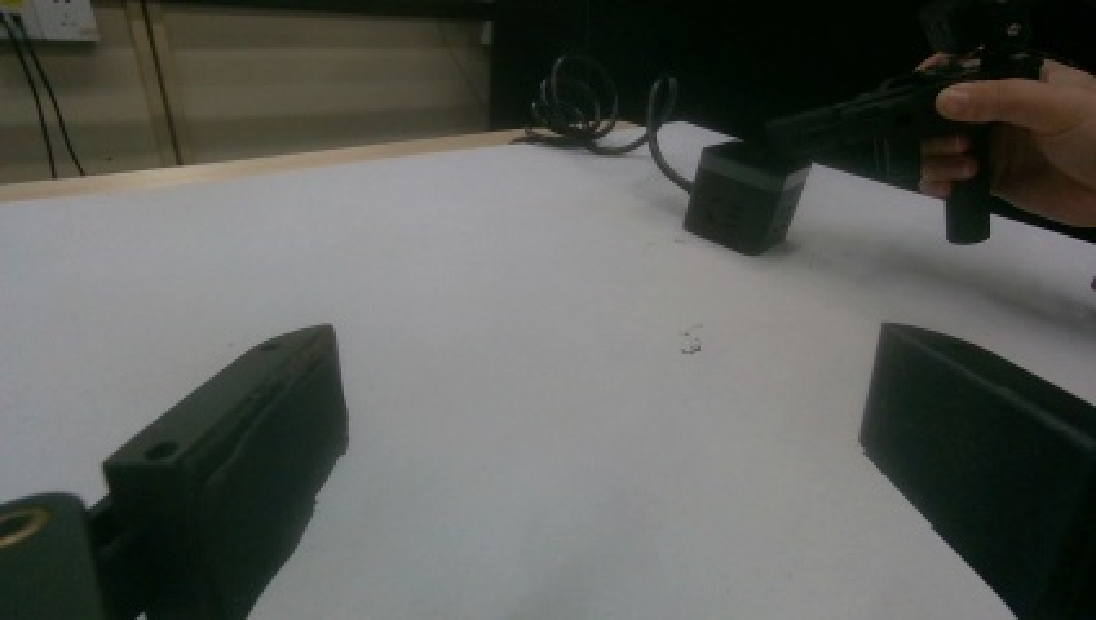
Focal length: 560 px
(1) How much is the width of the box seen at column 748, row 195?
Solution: 7.2 centimeters
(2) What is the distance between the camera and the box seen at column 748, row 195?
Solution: 35.5 centimeters
